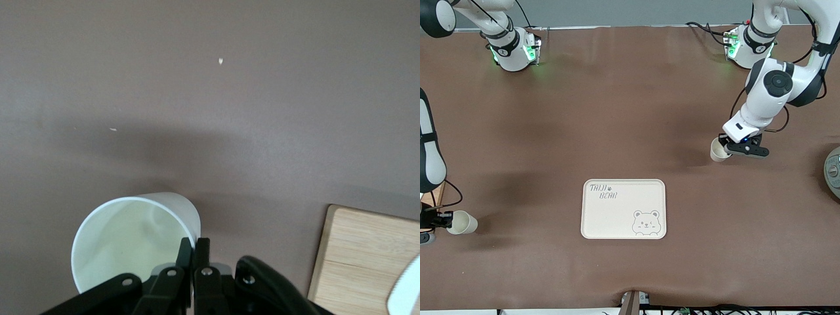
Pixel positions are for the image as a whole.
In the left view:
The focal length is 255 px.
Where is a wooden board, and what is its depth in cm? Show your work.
Location: (367, 262)
Opposite edges: (317, 254), (401, 273)
Span in pixels = sqrt((401 - 317)**2 + (273 - 254)**2) = 86 px
Physical span ~ 7.9 cm
Distance = focal length * physical span / span in pixels = 255 * 7.9 / 86 = 23.4 cm
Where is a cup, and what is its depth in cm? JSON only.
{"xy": [127, 240], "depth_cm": 19.4}
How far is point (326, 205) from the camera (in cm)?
25.2
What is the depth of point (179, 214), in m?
0.15
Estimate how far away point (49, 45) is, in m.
0.25
